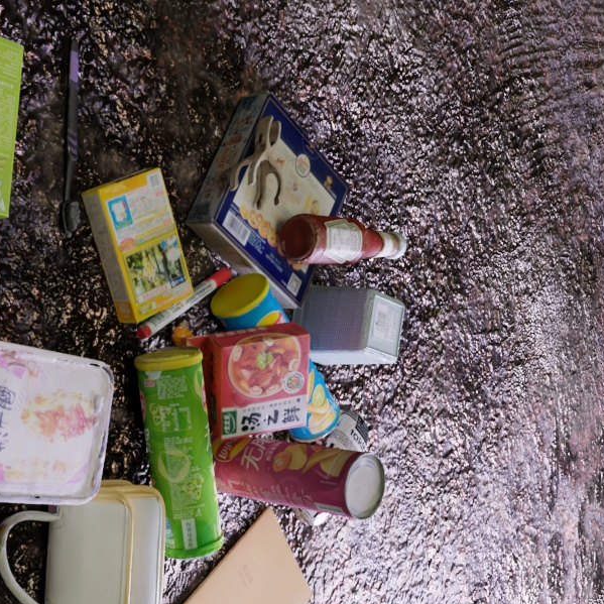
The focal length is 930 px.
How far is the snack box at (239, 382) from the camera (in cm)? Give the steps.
Edge pixels: (186, 344), (304, 329)
Actual span parallel to the image plane ≈ 13.0 cm
Span in pixels = √((304 - 186)² + (344 - 329)²) = 119 px
Distance = focal length · actual span / span in pixels = 930 · 13.0 / 119 = 101.6 cm
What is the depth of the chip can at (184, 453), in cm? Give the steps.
Edge pixels: (165, 348), (189, 559)
Actual span parallel to the image plane ≈ 22.3 cm
Span in pixels = √((189 - 165)² + (559 - 348)²) = 212 px
Distance = focal length · actual span / span in pixels = 930 · 22.3 / 212 = 97.8 cm
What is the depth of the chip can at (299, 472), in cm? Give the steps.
Edge pixels: (214, 460), (384, 489)
Actual span parallel to the image plane ≈ 18.5 cm
Span in pixels = √((384 - 214)² + (489 - 460)²) = 172 px
Distance = focal length · actual span / span in pixels = 930 · 18.5 / 172 = 100.0 cm
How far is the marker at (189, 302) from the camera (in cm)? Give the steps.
Edge pixels: (136, 336), (231, 270)
Actual span parallel to the image plane ≈ 12.5 cm
Span in pixels = √((231 - 136)² + (336 - 270)²) = 116 px
Distance = focal length · actual span / span in pixels = 930 · 12.5 / 116 = 100.2 cm
